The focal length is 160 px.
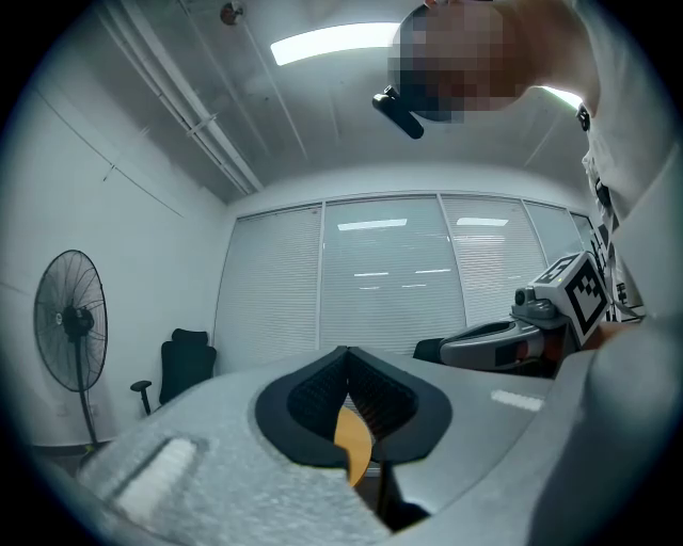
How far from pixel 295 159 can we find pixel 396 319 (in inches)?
86.36

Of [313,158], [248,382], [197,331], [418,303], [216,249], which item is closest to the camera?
[248,382]

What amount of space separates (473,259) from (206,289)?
2559 mm

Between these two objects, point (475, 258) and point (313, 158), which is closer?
point (475, 258)

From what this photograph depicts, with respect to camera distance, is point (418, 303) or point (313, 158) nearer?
point (418, 303)

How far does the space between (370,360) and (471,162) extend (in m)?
2.373

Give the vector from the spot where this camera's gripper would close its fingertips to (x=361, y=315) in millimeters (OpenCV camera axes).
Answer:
(122, 270, 1023)

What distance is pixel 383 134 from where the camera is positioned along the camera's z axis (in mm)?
1708

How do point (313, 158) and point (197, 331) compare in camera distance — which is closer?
point (197, 331)

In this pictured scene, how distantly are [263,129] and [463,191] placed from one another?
243.9 centimetres

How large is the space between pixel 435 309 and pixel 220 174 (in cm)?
281.4

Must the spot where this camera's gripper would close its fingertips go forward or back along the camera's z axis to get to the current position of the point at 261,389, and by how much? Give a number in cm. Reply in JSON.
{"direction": "back", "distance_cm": 5.8}

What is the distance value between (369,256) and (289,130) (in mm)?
2017

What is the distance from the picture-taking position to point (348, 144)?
173.9 cm

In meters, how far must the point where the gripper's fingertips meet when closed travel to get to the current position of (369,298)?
1.077

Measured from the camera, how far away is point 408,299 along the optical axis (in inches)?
43.68

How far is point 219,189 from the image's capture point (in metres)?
1.633

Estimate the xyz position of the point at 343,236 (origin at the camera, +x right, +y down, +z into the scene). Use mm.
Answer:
(-1, -293, 1352)

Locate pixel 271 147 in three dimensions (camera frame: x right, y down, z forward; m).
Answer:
(-0.978, -1.682, 1.775)

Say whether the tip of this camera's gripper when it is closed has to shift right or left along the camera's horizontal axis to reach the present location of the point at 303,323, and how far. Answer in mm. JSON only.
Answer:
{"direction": "left", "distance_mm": 313}

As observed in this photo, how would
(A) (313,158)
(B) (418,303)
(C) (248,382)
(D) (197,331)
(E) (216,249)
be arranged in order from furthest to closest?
(A) (313,158)
(E) (216,249)
(D) (197,331)
(B) (418,303)
(C) (248,382)

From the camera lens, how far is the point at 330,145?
1.786 m

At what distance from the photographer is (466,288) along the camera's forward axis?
3.423ft

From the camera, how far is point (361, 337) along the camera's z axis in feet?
3.559

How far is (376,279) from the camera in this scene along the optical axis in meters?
1.192

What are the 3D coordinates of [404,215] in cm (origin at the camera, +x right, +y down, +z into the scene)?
(53.9, -47.8, 131.5)

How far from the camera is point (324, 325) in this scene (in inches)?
45.36
